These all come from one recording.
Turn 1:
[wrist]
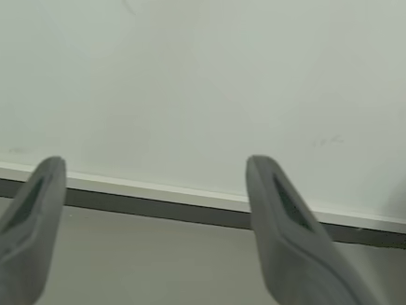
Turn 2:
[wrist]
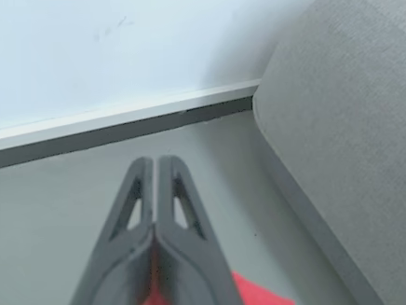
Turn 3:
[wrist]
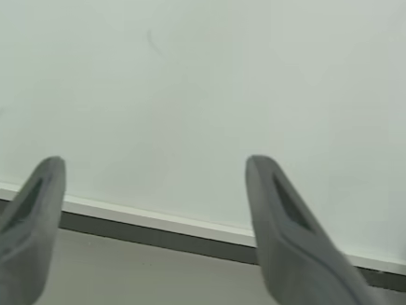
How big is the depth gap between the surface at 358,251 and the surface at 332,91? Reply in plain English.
It's 14.8 centimetres farther away.
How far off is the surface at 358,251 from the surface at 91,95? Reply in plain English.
Close to 53.9 centimetres.
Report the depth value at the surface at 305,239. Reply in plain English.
The depth is 9.0 centimetres.
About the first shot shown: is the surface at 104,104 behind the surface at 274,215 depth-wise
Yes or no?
Yes.
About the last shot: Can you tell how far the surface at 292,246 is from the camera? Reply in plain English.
It's about 9.0 centimetres away.
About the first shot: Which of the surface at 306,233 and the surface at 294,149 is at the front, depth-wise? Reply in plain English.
It's the surface at 306,233.
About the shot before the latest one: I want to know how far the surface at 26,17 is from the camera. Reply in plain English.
46.3 centimetres, roughly.
